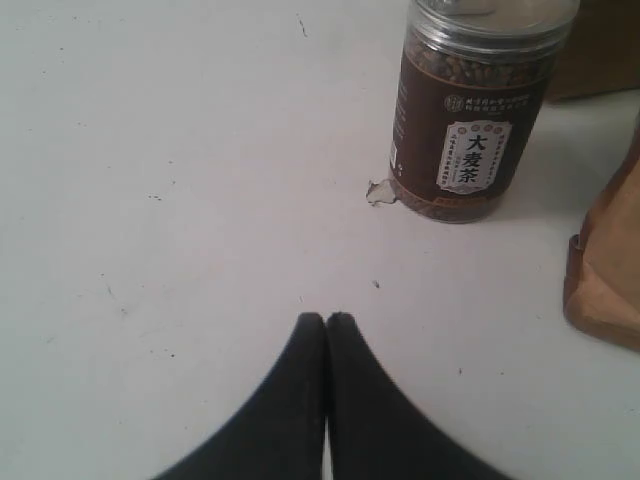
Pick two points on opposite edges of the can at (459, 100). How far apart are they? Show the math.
Physical size ≈ 7.0 cm
Opposite edges: (397, 88), (536, 116)
Size in the image = √((536 - 397)² + (116 - 88)²) = 142 px
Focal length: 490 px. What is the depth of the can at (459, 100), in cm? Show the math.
Depth = focal length · physical size / size in the image = 490 · 7.0 / 142 = 24.2 cm
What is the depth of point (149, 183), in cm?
32.1
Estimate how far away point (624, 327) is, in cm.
23.1
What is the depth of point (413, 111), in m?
0.250
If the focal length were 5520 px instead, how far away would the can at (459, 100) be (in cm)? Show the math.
Depth = focal length · physical size / size in the image = 5520 · 7.0 / 142 = 272.1 cm
